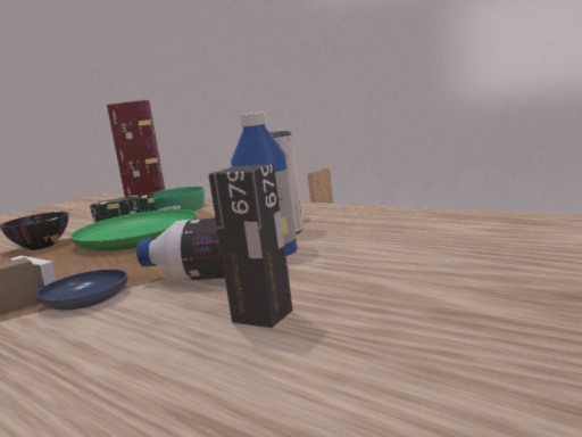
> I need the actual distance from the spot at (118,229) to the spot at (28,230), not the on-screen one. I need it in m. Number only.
0.13
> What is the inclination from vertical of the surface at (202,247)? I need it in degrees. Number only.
19
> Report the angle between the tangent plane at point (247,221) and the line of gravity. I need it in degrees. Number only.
0
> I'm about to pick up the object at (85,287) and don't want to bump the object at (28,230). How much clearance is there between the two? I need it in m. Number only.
0.23
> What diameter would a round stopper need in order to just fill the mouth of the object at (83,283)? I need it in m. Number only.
0.08
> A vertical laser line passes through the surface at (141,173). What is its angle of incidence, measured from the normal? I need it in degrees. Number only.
90
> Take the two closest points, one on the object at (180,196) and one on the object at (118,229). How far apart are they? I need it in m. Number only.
0.05
